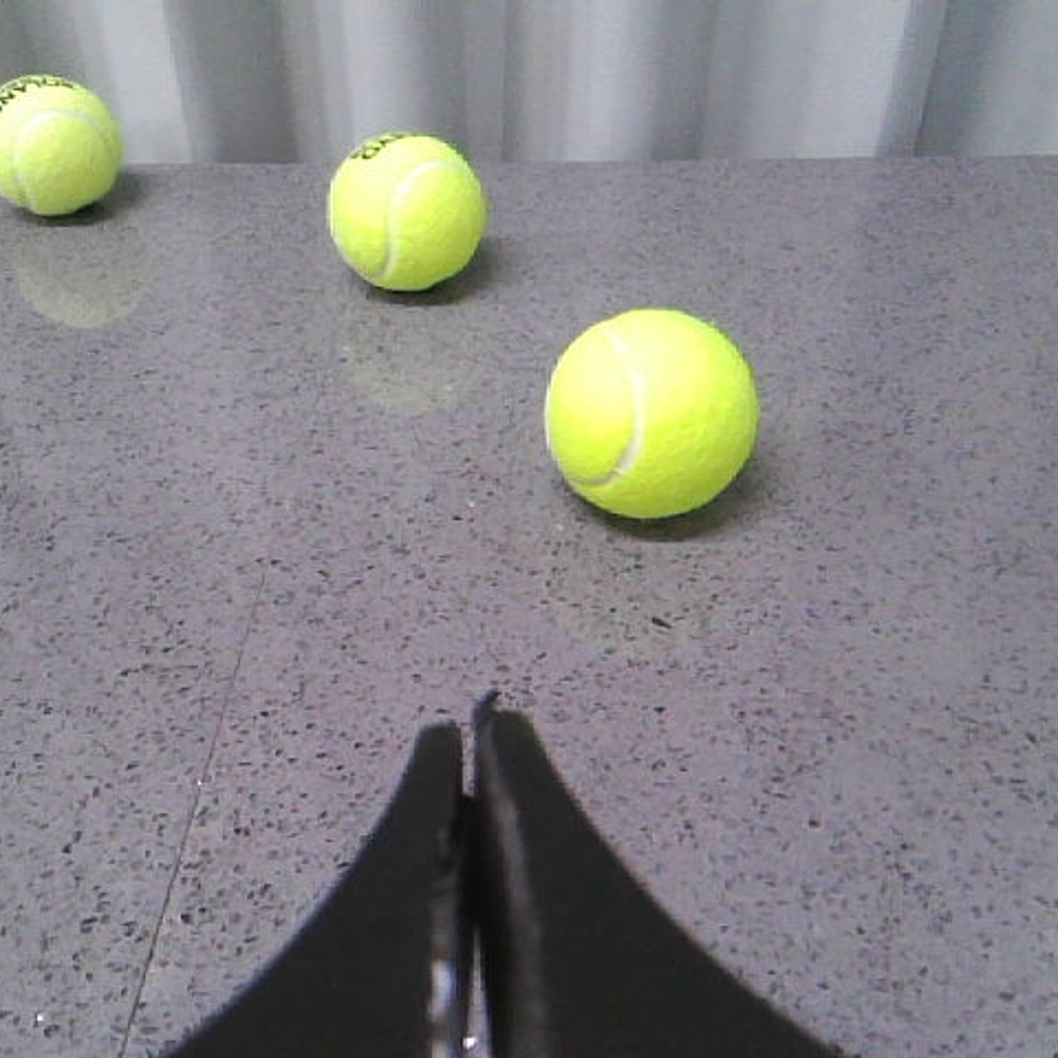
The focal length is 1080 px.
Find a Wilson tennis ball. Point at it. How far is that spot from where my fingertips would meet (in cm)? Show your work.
Where the fingertips would meet: pixel (483, 801), depth ~ 11.7 cm
Wilson tennis ball: pixel (49, 148), depth ~ 52.0 cm
Ahead = object depth - fingertip depth = 52.0 - 11.7 = 40.3 cm
Right of the fingertips ~ -19.6 cm
Down from the fingertips ~ -20.0 cm
Distance = sqrt(ahead**2 + right**2 + down**2) = sqrt(40.3**2 + (-19.6)**2 + (-20.0)**2) = 49.1 cm
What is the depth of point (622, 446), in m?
0.33
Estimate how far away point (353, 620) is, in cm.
32.5
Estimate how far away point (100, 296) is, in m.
0.49
